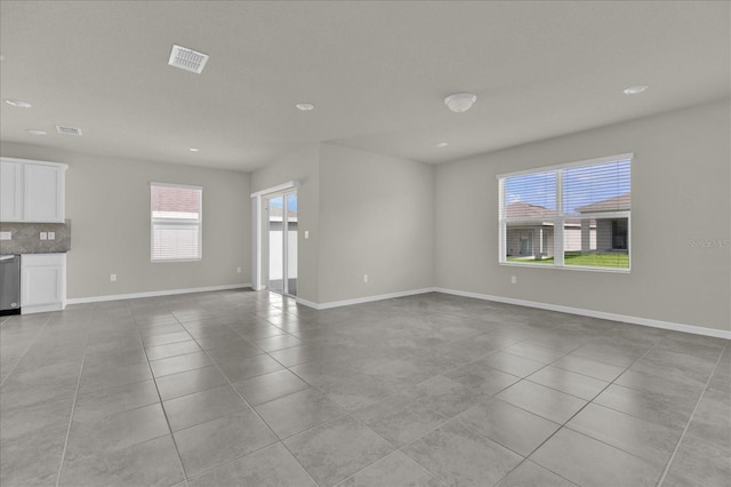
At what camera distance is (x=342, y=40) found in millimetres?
2629

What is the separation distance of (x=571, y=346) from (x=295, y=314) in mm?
3530

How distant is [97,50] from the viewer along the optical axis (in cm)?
275

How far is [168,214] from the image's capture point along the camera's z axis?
685 centimetres

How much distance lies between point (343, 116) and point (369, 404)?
330 centimetres

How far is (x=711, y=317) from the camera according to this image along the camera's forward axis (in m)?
3.96

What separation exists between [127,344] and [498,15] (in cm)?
457

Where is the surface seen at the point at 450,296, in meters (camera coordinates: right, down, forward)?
(1.64, 1.03, 6.60)

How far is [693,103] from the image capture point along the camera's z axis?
392cm

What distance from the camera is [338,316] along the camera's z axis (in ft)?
16.4

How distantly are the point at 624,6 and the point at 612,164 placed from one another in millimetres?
3029

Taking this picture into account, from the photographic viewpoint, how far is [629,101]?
12.6 feet

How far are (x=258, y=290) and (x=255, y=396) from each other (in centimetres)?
508

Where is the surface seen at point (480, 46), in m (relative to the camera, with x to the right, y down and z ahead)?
(0.91, -1.57, 2.72)

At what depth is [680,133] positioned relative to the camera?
412 centimetres

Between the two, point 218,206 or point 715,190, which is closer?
point 715,190

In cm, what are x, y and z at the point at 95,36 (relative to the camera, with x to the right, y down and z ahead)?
(-202, -155, 255)

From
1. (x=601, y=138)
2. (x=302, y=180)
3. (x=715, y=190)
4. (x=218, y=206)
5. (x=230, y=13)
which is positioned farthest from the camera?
(x=218, y=206)

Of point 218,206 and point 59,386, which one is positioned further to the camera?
point 218,206

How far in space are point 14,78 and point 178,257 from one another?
4227 mm

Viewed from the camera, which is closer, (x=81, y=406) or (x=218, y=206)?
(x=81, y=406)

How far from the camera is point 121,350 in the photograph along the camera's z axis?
3.48m

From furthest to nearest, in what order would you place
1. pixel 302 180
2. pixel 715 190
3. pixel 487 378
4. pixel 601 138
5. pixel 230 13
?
pixel 302 180 > pixel 601 138 > pixel 715 190 > pixel 487 378 > pixel 230 13
